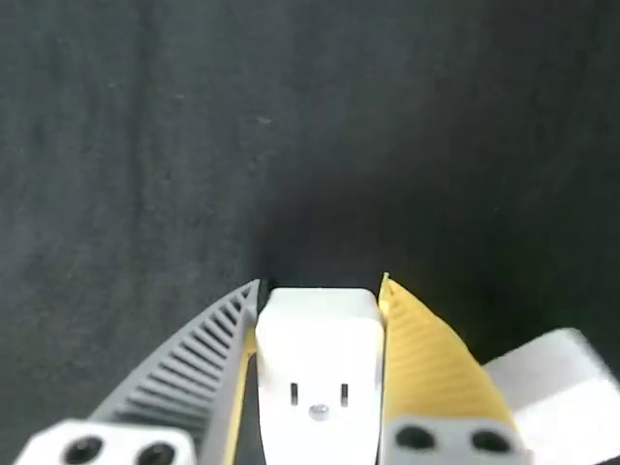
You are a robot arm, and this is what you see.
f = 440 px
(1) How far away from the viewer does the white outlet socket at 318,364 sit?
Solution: 106 mm.
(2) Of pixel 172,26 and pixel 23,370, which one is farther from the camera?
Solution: Pixel 23,370.
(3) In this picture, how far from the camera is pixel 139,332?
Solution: 115 mm.
